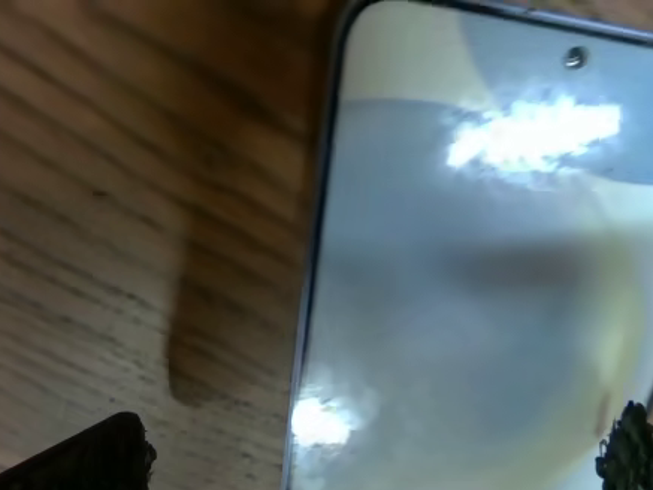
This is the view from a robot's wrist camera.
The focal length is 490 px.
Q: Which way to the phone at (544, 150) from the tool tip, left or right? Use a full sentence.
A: Measured against the claw, the phone at (544, 150) lies right.
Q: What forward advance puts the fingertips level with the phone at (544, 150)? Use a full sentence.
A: To be level with the phone at (544, 150), the gripper must still advance 12 mm.
